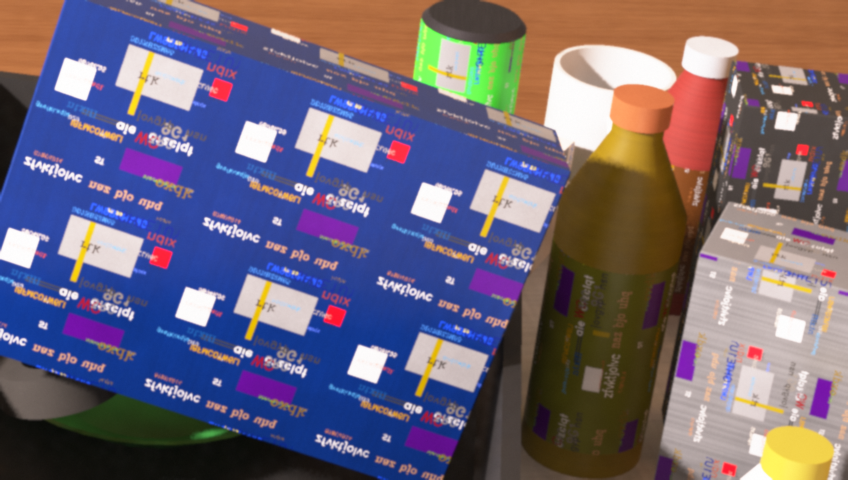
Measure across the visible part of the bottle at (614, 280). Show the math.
True span ≈ 6.3 cm
Edges: (548, 268), (672, 292)
Span in pixels = √((672 - 548)² + (292 - 268)²) = 126 px
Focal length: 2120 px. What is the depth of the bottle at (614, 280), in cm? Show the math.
Depth = focal length · true span / span in pixels = 2120 · 6.3 / 126 = 106.0 cm
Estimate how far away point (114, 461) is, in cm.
104.7
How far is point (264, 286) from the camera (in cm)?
92.1
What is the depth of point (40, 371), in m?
0.967
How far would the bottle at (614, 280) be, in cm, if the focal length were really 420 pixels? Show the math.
Depth = focal length · true span / span in pixels = 420 · 6.3 / 126 = 21.0 cm
